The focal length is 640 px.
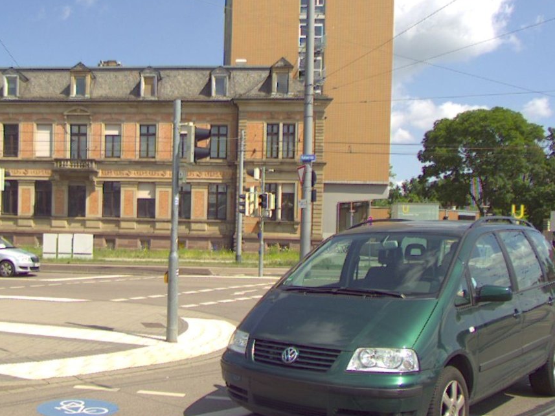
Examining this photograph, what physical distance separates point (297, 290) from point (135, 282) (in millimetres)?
15185

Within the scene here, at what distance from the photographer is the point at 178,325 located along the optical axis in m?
11.1

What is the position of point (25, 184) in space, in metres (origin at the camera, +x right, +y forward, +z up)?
(-18.55, 45.35, 1.79)

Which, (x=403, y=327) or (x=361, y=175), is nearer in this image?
(x=403, y=327)

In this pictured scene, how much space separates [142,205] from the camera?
52.4 meters

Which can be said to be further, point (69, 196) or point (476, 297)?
point (69, 196)

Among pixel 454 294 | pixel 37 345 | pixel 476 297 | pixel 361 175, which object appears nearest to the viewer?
pixel 476 297

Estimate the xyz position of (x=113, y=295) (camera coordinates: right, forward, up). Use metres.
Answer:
(-4.25, 16.34, -2.21)

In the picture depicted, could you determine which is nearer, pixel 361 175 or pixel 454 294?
pixel 454 294

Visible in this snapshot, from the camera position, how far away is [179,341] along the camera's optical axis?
369 inches

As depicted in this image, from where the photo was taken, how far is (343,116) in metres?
75.5

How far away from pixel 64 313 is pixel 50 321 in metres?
1.28

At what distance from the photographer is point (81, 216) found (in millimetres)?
45595

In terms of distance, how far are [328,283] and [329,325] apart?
2.40ft

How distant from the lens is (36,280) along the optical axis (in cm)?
1984

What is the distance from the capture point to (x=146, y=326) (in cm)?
1067

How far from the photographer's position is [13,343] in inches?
319

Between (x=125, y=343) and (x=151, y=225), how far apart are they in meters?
38.1

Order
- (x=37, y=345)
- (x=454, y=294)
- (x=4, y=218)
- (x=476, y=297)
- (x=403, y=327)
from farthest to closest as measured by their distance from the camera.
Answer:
(x=4, y=218) > (x=37, y=345) > (x=454, y=294) > (x=476, y=297) > (x=403, y=327)

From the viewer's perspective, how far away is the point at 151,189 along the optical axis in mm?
46561

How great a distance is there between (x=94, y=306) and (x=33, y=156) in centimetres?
3560

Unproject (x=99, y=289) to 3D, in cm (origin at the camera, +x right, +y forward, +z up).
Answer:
(-509, 1792, -225)

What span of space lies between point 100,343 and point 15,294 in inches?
330
